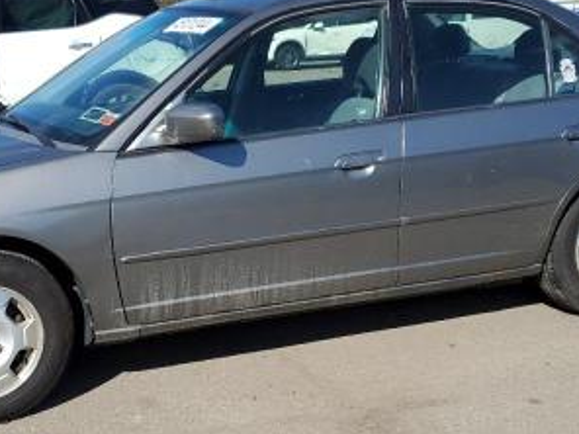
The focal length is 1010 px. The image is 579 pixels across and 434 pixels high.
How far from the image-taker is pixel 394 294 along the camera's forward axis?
4621 mm

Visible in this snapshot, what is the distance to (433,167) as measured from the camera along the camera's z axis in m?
4.54

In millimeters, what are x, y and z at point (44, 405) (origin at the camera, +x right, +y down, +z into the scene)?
(-1018, 783, 4099)

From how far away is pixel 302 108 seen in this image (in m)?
4.41

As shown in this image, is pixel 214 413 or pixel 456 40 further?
pixel 456 40

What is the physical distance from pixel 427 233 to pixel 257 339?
3.23 ft

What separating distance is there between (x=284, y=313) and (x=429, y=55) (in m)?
1.38

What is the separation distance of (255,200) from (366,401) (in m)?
0.95

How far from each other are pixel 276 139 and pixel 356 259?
647 mm

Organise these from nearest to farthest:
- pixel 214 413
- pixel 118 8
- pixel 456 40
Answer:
pixel 214 413, pixel 456 40, pixel 118 8

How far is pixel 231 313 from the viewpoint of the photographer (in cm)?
427

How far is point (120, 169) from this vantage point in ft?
13.1

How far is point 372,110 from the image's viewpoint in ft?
14.8

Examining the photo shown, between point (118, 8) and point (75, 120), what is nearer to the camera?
point (75, 120)

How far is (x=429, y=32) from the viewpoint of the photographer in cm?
473

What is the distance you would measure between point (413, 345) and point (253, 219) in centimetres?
115

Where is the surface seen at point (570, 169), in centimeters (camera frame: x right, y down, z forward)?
(133, -23, 490)

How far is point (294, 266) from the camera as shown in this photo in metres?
4.33

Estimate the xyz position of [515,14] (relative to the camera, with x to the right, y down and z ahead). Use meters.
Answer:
(1.10, -0.98, 5.02)

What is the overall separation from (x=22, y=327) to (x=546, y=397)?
216 cm

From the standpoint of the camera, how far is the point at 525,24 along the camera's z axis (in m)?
5.01

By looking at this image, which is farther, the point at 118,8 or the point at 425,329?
the point at 118,8

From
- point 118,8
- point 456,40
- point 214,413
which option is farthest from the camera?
point 118,8
